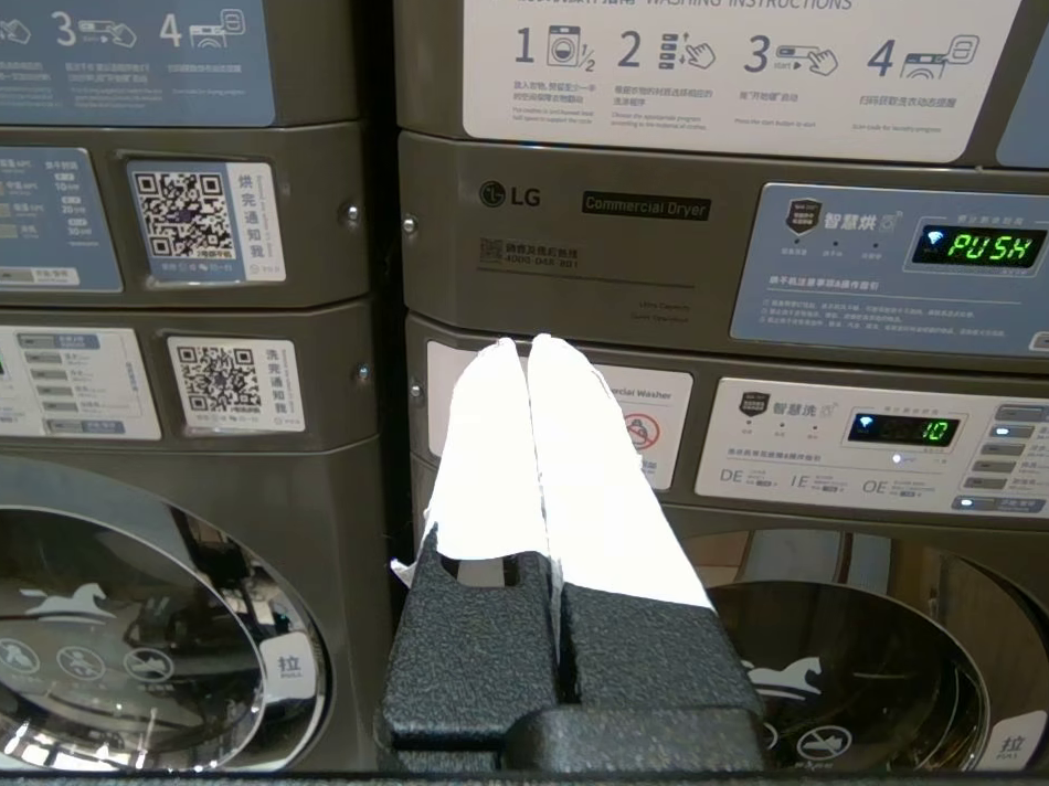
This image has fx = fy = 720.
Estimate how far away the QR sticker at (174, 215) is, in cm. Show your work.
Real size ≈ 6.3 cm
Edge pixels: (140, 215), (229, 215)
Size in the image = 229 - 140 = 89 px
Distance from the camera = focal length × real size / size in the image = 720 × 6.3 / 89 = 51.0 cm
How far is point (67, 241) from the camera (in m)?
0.508
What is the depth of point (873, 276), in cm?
44.1
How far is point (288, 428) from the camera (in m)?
0.598
